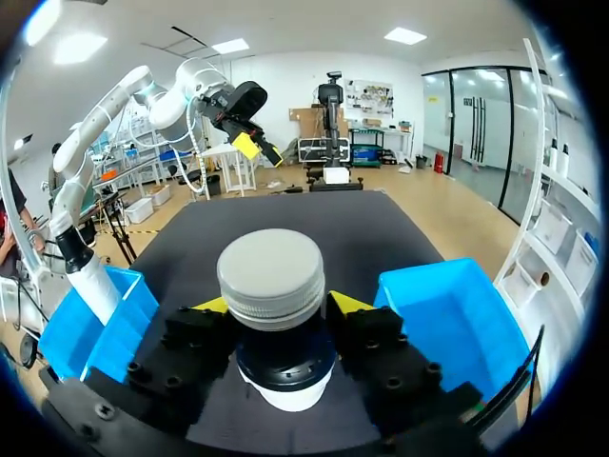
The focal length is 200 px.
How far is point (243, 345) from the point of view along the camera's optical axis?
0.087 m

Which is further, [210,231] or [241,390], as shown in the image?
[210,231]

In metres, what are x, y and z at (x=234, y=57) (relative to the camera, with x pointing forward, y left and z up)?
(2.916, 1.197, 3.354)

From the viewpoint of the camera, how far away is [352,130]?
345.1cm

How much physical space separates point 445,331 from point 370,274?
0.540ft

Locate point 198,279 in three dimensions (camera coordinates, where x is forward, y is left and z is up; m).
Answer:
(0.327, 0.173, -0.102)

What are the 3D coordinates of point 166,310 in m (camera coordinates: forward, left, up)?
(0.258, 0.208, -0.144)

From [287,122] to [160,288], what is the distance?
403.7 cm

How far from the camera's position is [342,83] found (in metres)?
3.307

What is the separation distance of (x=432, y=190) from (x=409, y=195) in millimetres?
542

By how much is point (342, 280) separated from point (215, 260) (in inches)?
9.52

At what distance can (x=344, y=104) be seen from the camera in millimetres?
3539

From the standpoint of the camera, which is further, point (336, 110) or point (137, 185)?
point (137, 185)

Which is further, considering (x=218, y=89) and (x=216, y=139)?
(x=216, y=139)

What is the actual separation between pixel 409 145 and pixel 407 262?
179.63 inches

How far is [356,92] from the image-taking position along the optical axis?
340.0 cm

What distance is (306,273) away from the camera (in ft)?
0.233

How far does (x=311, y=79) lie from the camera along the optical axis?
10.728ft

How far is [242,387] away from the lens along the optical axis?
16.7cm

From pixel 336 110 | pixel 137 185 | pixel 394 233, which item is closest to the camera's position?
pixel 394 233

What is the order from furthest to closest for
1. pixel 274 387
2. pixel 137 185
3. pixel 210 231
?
1. pixel 137 185
2. pixel 210 231
3. pixel 274 387

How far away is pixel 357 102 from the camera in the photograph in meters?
3.506

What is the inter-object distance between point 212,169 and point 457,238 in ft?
13.555
